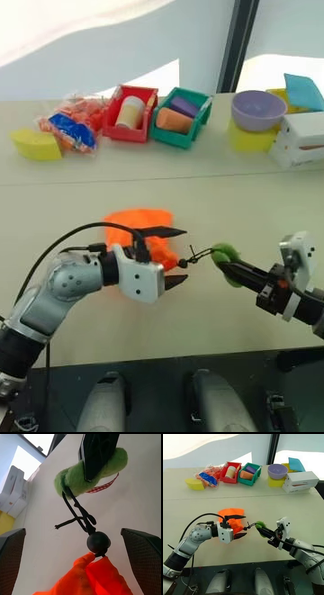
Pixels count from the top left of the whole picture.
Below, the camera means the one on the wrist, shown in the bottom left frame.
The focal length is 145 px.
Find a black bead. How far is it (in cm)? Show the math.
Pixel: (98, 542)
Opposite edges: (89, 535), (106, 549)
Size in the image = √((106 − 89)² + (549 − 535)²) = 22 px
True size ≈ 1.8 cm
Depth = focal length × true size ÷ size in the image = 145 × 1.8 ÷ 22 = 11.9 cm
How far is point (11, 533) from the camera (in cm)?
8.5
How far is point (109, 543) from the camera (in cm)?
11.9
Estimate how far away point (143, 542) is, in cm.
7.7
